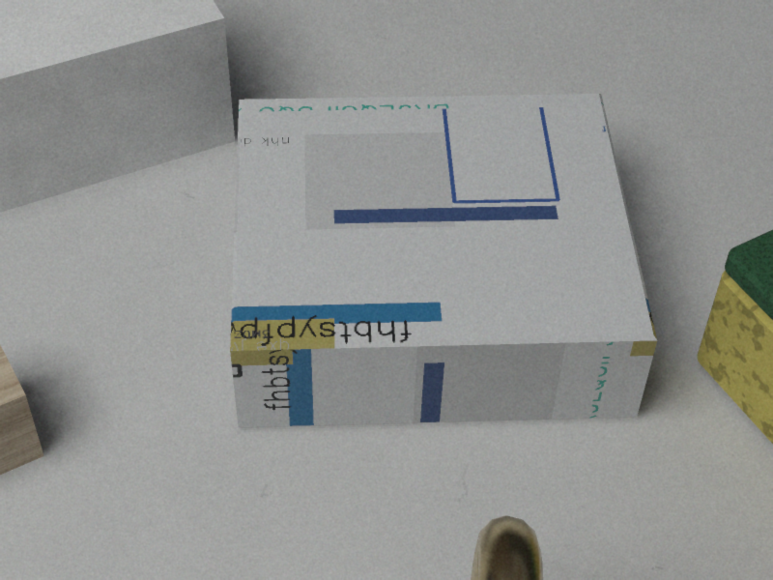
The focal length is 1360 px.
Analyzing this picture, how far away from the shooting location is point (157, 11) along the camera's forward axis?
34.0cm

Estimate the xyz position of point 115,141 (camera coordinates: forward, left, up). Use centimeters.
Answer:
(35.2, 7.0, 3.8)

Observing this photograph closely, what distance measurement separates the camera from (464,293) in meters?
0.30

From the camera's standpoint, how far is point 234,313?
292mm

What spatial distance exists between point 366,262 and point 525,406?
0.05 m

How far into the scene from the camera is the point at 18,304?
33.1 centimetres

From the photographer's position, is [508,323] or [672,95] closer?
[508,323]

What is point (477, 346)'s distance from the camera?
289mm

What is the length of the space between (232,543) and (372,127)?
4.21 inches

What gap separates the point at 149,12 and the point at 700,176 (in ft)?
0.49

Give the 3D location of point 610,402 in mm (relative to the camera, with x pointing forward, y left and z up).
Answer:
(307, -50, -25)

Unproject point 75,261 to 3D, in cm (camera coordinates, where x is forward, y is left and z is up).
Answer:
(34.1, 7.8, 0.7)

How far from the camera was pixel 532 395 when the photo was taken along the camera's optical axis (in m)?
0.30

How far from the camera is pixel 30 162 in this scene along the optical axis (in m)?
0.34

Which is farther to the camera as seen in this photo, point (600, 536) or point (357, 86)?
point (357, 86)

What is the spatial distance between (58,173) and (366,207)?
3.48 inches

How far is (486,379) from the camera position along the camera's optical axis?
298 millimetres

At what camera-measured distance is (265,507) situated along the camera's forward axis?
295 millimetres

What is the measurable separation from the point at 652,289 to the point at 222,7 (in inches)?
6.28

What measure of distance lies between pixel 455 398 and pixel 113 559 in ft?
0.27
